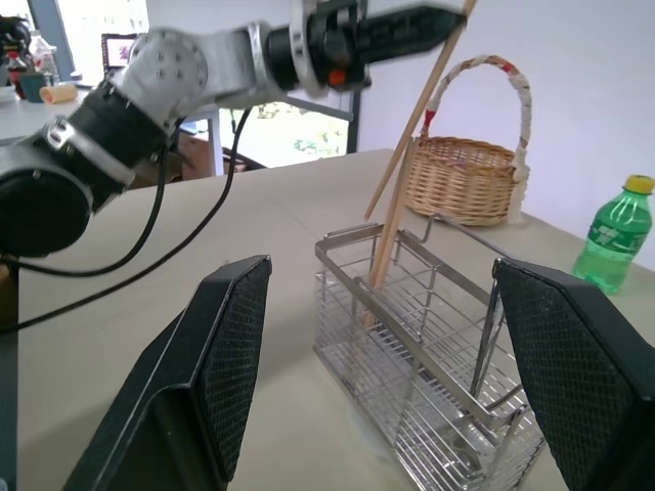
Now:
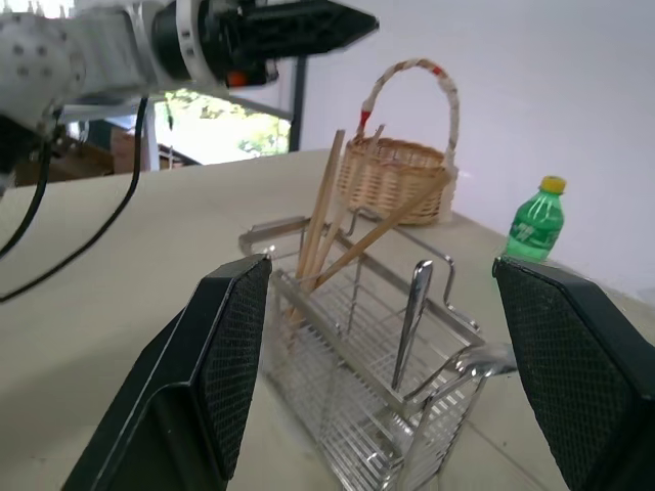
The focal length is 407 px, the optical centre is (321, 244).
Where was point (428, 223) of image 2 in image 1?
[496, 224]
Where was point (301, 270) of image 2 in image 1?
[374, 276]
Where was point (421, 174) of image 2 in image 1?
[489, 174]
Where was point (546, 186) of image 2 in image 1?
[631, 186]
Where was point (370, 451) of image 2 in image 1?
[449, 459]
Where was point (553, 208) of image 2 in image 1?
[639, 209]
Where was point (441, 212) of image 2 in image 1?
[510, 213]
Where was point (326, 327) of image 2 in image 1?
[405, 334]
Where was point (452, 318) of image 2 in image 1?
hidden
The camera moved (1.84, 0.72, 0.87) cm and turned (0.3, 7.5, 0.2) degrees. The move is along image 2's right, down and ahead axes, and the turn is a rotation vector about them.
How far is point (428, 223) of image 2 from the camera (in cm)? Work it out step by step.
Match in image 1: (496, 224)
Lens distortion: small
Without the rotation = (496, 224) rotated by (-0.3, -7.5, -0.2) degrees = (436, 227)
Shift in x = 436 − 428 = 8 px, too small to triangulate
Estimated depth ≈ 73.6 cm
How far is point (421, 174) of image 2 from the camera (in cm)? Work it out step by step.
Match in image 1: (489, 174)
Lens distortion: small
Without the rotation = (489, 174) rotated by (-0.3, -7.5, -0.2) degrees = (429, 179)
Shift in x = 429 − 421 = 8 px, too small to triangulate
Estimated depth ≈ 66.2 cm
